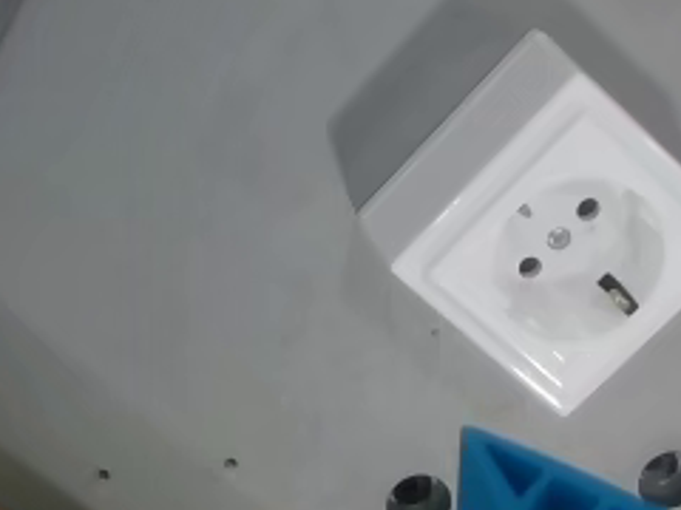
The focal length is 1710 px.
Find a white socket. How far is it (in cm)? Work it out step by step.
Pixel: (549, 230)
Edges: (443, 128), (653, 330)
Apparent size = √((653 − 443)² + (330 − 128)²) = 291 px
Actual size ≈ 7.2 cm
Depth = focal length × actual size ÷ apparent size = 1710 × 7.2 ÷ 291 = 42.3 cm
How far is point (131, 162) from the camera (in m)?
0.44
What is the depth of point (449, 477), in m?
0.48
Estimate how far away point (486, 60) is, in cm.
43.2
